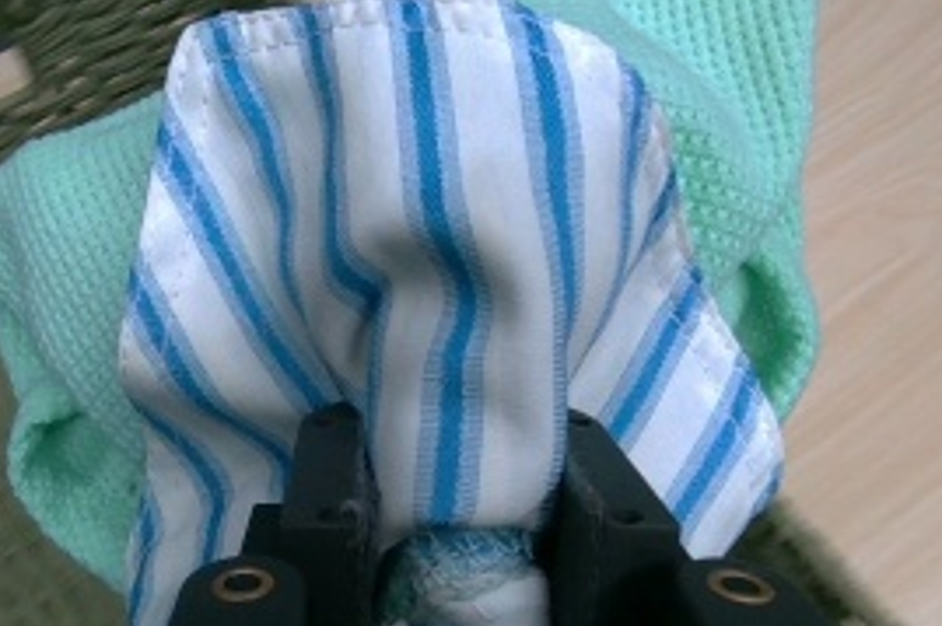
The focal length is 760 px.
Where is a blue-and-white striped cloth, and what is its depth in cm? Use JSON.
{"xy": [418, 257], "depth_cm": 8.6}
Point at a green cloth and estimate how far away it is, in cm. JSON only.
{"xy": [40, 229], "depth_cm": 11.2}
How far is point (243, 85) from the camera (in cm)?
9.4
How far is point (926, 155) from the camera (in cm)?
36.3
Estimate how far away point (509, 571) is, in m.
0.088
